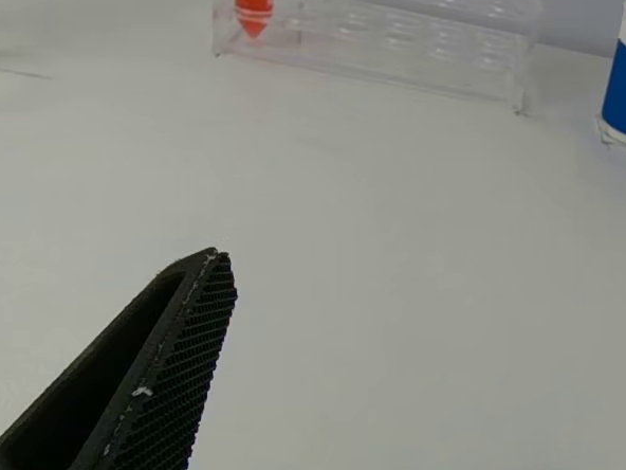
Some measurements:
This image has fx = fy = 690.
Q: In the actual world, the spot at 96,243 is how far from the spot at 136,397? In inches, please. Leave out the unit.
A: 10.5
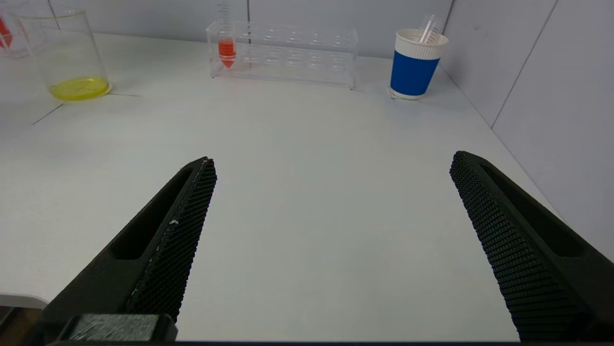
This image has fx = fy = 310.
Q: In the actual world, the spot at 402,300 is how far from the spot at 18,212? In inches, please. Leave out the unit.
A: 12.8
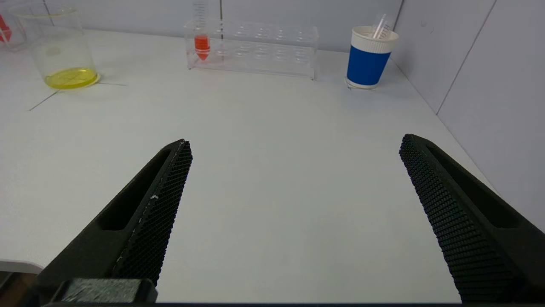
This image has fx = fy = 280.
Q: In the actual world, the spot at 173,137 is how far from the spot at 50,196? In inches, please. Leave out the unit.
A: 5.4
